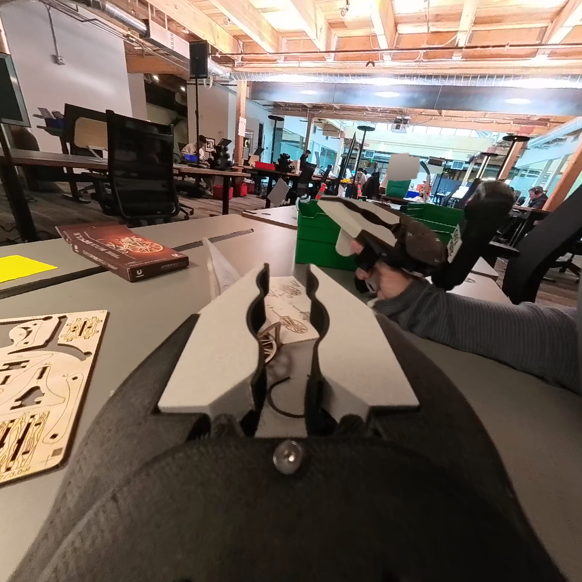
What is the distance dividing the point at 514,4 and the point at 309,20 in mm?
2915

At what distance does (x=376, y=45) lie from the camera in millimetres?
4604

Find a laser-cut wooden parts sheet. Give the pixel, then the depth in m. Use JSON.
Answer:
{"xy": [41, 387], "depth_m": 0.174}

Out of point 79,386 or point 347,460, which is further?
point 79,386

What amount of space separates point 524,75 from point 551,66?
0.302 m

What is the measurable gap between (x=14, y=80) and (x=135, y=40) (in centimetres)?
554.5

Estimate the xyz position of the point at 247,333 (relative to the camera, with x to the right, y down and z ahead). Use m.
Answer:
(-0.015, 0.015, 0.086)

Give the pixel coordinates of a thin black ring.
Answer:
[280,400]

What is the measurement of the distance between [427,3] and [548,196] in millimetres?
3867

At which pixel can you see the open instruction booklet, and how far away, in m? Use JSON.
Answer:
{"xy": [289, 312], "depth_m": 0.315}

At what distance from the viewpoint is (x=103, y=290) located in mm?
299

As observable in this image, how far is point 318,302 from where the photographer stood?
103 mm

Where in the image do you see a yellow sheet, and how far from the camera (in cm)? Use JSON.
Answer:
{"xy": [18, 267], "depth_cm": 31.9}

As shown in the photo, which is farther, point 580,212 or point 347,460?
point 580,212

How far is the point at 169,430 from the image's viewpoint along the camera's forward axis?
58 mm

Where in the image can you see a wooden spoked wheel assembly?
(269, 341)

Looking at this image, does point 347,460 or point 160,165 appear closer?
point 347,460

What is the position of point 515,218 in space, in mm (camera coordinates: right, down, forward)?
(3601, -1161, 3922)

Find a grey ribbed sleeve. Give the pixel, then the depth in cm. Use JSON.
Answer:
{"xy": [491, 330], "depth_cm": 28.2}

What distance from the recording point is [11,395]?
0.165 metres

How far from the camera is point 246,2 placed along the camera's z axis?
14.163 ft

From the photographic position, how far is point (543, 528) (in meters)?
0.142

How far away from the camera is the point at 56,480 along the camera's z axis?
5.13 inches
